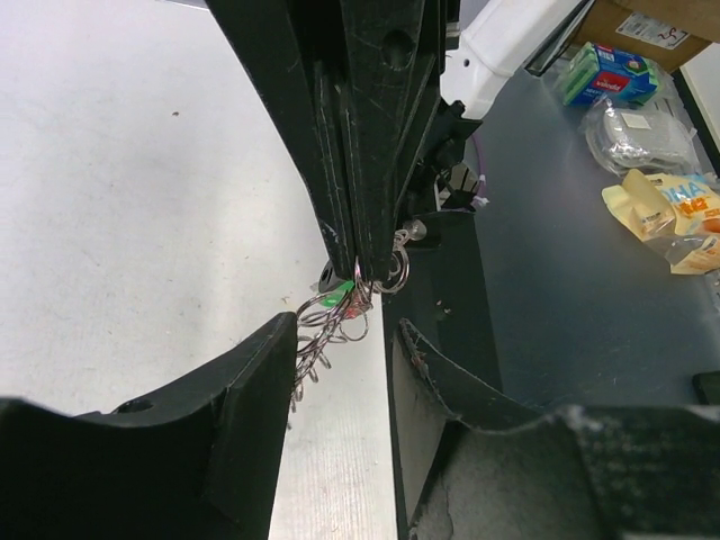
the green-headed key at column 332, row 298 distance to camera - 17 cm
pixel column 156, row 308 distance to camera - 43 cm
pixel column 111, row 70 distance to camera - 52 cm
